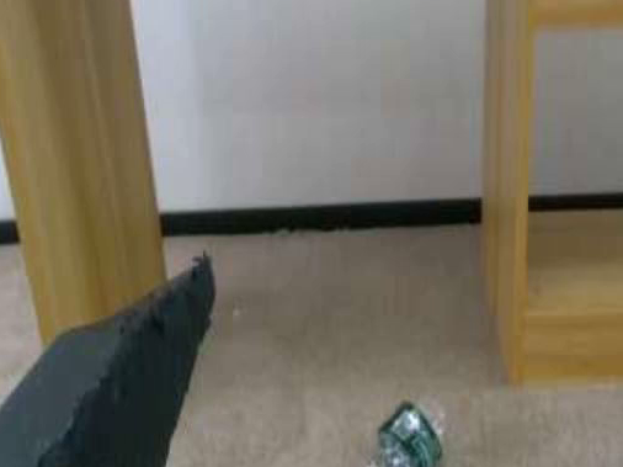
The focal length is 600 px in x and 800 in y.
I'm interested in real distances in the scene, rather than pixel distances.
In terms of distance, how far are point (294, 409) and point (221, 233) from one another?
26.43 inches

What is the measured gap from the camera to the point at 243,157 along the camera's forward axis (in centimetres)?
144.4

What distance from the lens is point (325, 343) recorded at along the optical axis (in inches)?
39.63

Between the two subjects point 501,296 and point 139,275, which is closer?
point 501,296

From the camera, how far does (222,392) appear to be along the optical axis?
92.1 cm

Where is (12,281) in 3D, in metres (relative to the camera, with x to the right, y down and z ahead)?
(-0.622, 0.080, 1.368)

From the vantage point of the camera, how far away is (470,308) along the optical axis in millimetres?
1044

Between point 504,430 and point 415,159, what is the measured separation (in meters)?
0.707

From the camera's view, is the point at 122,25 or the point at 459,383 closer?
the point at 459,383

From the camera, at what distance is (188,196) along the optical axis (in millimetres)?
1482

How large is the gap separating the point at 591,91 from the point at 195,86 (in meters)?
0.908

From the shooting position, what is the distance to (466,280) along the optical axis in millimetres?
1140

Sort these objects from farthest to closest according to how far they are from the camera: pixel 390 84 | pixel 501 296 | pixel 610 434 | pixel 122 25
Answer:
pixel 390 84, pixel 122 25, pixel 501 296, pixel 610 434

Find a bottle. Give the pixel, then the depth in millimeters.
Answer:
(399, 458), 683 millimeters

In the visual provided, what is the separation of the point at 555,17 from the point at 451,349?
420mm

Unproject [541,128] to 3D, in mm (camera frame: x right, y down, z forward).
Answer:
(534, -185, 1319)

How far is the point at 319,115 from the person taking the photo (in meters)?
1.398

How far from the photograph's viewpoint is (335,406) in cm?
85.9
